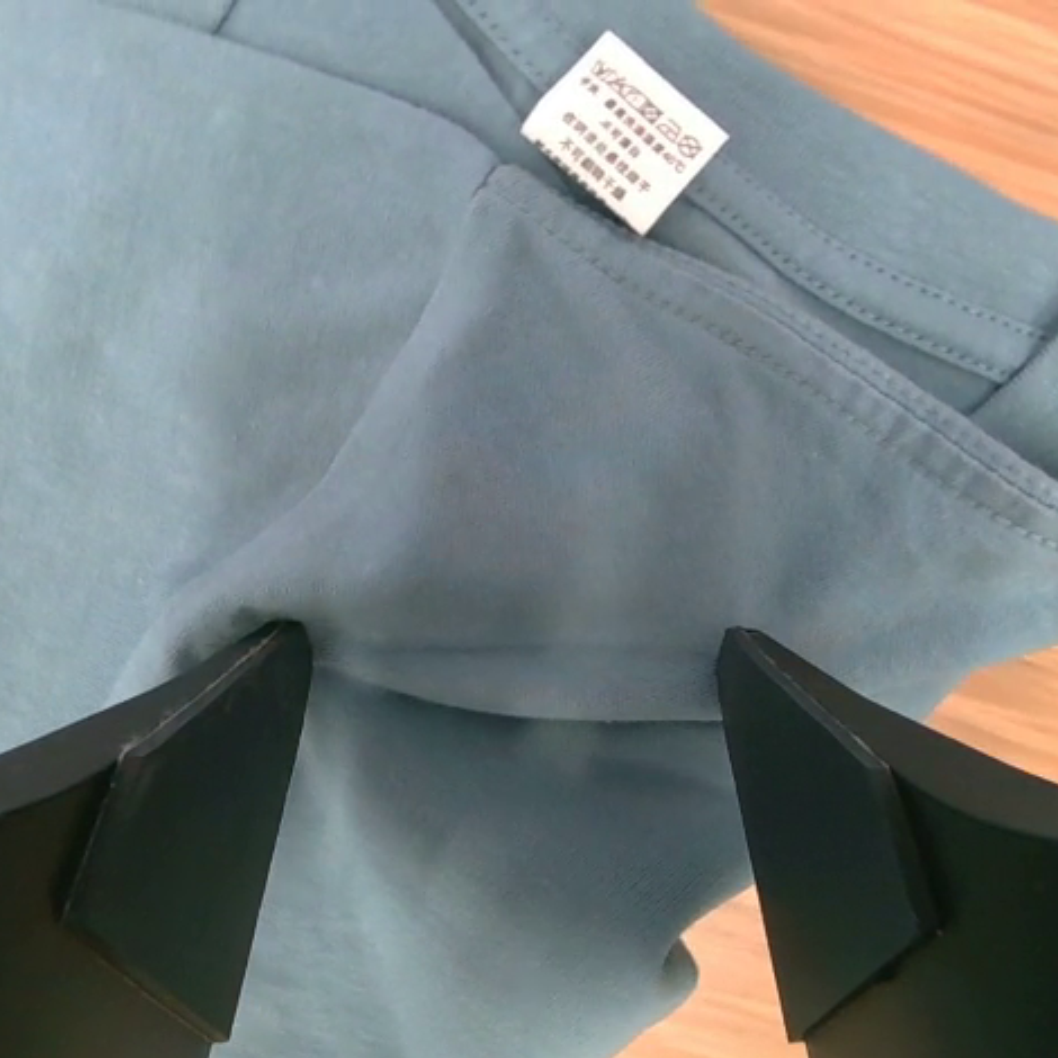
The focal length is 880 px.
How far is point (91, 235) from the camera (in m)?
0.14
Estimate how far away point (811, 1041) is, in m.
0.10
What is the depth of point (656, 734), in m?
0.15
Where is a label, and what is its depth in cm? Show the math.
Position in the image: (613, 122)
Opposite edges: (560, 77), (686, 187)
Apparent span = √((686 − 560)² + (187 − 77)²) = 167 px
Actual span ≈ 2.6 cm
Distance = focal length × actual span ÷ apparent span = 880 × 2.6 ÷ 167 = 13.7 cm
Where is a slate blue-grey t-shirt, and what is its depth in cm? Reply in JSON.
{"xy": [212, 320], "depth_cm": 14.2}
